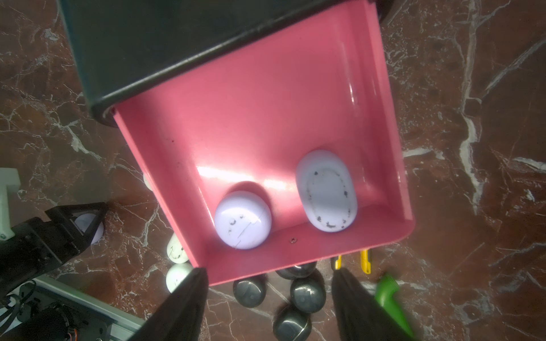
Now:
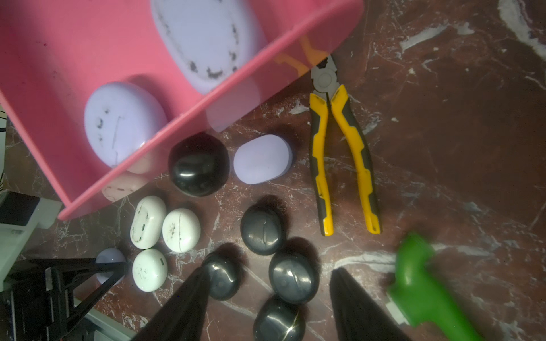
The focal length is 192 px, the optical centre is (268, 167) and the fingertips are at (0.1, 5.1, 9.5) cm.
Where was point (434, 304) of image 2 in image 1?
[394, 317]
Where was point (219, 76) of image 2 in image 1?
[333, 227]
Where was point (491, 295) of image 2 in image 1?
[422, 311]
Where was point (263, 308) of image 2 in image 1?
[281, 313]
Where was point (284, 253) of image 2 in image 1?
[304, 280]
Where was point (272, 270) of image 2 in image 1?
[294, 290]
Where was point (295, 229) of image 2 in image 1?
[315, 266]
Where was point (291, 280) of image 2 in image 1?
[308, 298]
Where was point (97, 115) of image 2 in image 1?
[232, 217]
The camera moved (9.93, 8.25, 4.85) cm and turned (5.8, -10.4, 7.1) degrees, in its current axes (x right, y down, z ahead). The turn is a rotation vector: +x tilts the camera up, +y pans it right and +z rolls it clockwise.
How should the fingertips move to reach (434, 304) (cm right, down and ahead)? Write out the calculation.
Match in image 1: (394, 317)
Lens distortion: small
With the camera's turn undone = (394, 317) rotated by (-5.8, 10.4, -7.1) degrees = (494, 358)
Parallax in x = 494 - 434 = 60 px
Pixels from centre = 494 - 268 = 226 px
Depth = (focal length * move right - pixels from centre * move ahead) / parallax = (192 * 9.93 - 226 * 4.85) / 60 = (1906.56 - 1096.1) / 60 = 810.46 / 60 = 13.5 cm
Right of the camera ≈ 11.7 cm
Down from the camera ≈ 9.0 cm
Offset = (right, down, depth) - fingertips = (11.7, 9.0, 13.5) - (0.1, 5.1, 9.5) = (11.6, 3.9, 4.0) cm
Between the fingers? no
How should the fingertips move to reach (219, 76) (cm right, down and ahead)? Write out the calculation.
Match in image 1: (333, 227)
Lens distortion: small
With the camera's turn undone = (333, 227) rotated by (-5.8, 10.4, -7.1) degrees = (388, 244)
Parallax in x = 388 - 219 = 169 px
Pixels from centre = 388 - 268 = 120 px
Depth = (focal length * move right - pixels from centre * move ahead) / parallax = (192 * 9.93 - 120 * 4.85) / 169 = (1906.56 - 582) / 169 = 1324.56 / 169 = 7.8 cm
Right of the camera ≈ -2.0 cm
Down from the camera ≈ -3.5 cm
Offset = (right, down, depth) - fingertips = (-2.0, -3.5, 7.8) - (0.1, 5.1, 9.5) = (-2.1, -8.6, -1.7) cm
Between the fingers? no
